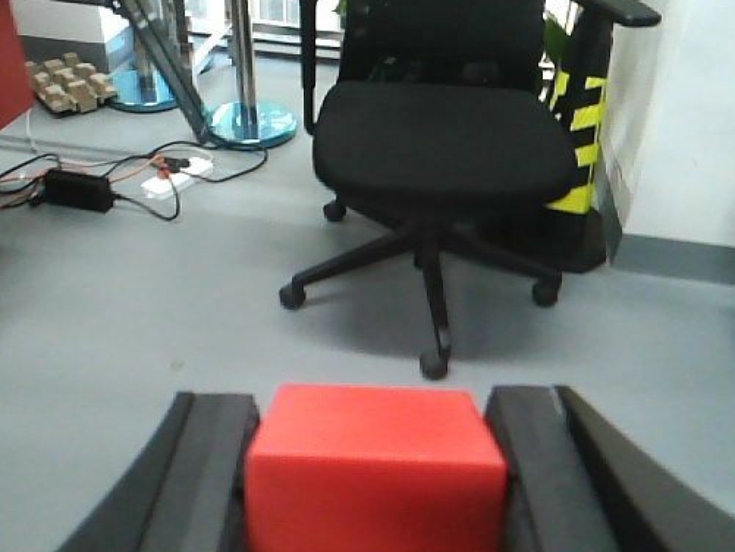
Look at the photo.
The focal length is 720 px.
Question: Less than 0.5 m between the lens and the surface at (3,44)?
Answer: no

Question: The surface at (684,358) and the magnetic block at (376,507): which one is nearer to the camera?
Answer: the magnetic block at (376,507)

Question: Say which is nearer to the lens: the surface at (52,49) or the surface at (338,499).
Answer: the surface at (338,499)

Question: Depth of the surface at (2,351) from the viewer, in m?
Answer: 1.49 m

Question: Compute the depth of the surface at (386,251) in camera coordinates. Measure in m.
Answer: 1.62 m

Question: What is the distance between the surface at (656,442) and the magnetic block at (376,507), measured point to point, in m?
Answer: 1.40 m

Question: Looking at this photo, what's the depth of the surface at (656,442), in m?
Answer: 1.37 m

